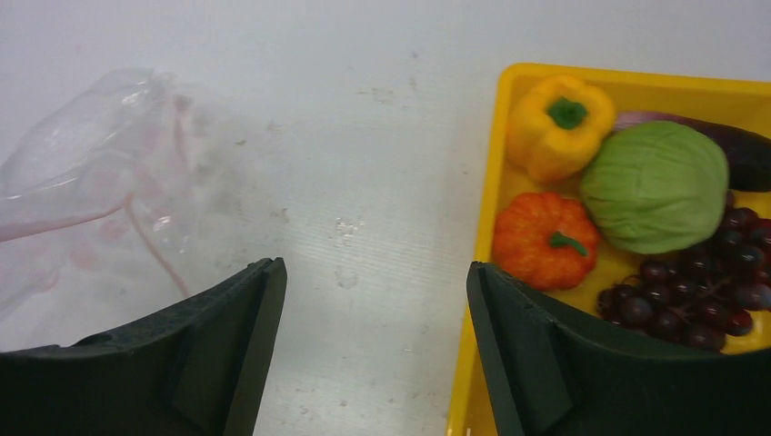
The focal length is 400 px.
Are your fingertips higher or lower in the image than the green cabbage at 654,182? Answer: lower
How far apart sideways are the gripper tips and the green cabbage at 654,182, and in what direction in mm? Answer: 182 to the right
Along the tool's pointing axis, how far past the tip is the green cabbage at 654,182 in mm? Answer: 101
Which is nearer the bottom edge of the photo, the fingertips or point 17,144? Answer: the fingertips
